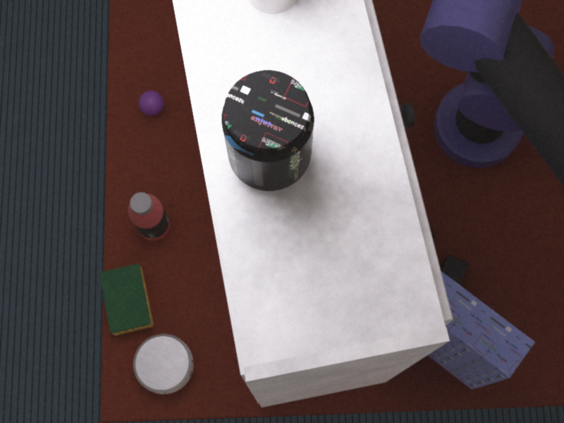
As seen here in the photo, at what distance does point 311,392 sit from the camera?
1110 millimetres

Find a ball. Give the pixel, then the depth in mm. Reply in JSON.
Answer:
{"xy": [151, 103], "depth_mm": 1319}

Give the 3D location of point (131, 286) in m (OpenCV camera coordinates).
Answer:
(-0.224, 0.112, 1.247)

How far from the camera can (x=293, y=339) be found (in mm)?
755

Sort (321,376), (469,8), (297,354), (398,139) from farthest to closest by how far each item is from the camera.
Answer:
(469,8) → (321,376) → (398,139) → (297,354)

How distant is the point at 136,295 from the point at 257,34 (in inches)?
21.30

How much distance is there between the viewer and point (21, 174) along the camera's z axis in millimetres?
2267

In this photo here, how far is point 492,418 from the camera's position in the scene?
2.090m

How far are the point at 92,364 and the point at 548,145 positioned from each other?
4.716 ft

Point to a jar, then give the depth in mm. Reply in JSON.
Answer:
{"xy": [268, 130], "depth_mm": 693}

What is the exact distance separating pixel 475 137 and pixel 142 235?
0.531 metres

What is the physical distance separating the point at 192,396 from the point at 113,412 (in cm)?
11.7

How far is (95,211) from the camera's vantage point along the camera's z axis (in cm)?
223.9

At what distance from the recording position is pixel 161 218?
122.6 centimetres

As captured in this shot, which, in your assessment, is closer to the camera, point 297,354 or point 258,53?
point 297,354

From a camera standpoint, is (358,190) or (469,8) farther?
(469,8)

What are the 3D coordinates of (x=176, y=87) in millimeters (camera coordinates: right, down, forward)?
(-172, -203, 1368)

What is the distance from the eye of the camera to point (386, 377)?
1.122 meters

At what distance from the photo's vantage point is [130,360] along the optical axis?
49.15 inches
